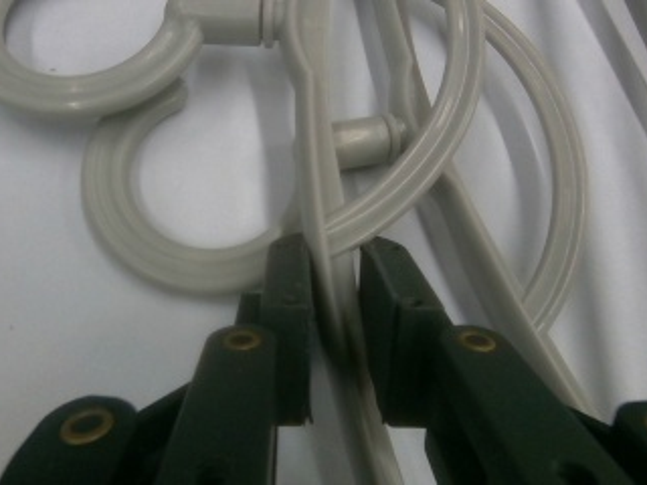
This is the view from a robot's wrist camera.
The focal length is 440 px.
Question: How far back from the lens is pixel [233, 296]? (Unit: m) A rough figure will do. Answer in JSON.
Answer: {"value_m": 0.11}

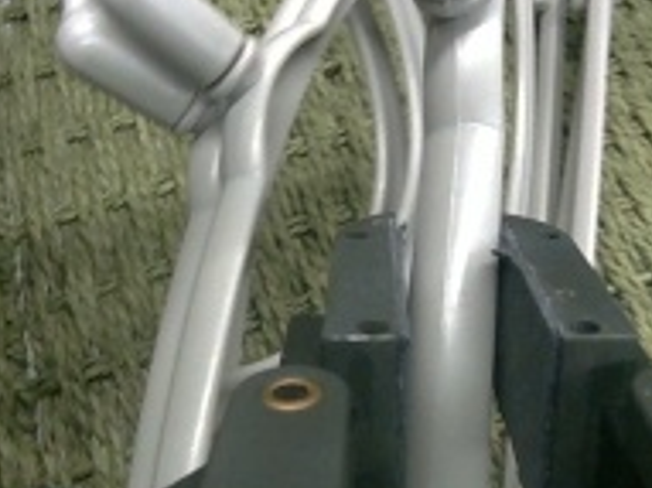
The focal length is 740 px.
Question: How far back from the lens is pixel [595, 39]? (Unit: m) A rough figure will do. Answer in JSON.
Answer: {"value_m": 0.23}

